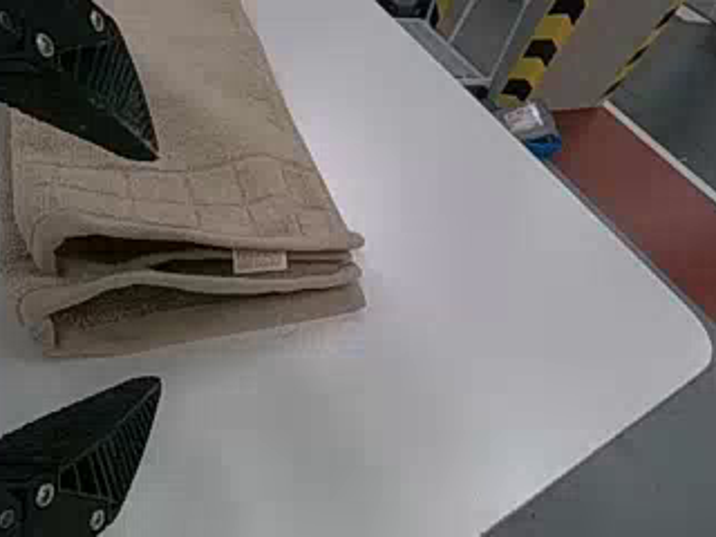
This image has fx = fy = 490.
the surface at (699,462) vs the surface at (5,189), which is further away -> the surface at (699,462)
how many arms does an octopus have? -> eight arms
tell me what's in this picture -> a robot gripper is reaching toward a folded tan towel on a white table, with a reddish floor area and yellow and black striped markings in the background.
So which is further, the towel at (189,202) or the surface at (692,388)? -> the surface at (692,388)
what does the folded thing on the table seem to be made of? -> it looks like soft terry cloth.
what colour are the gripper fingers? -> black
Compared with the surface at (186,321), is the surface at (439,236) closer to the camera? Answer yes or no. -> no
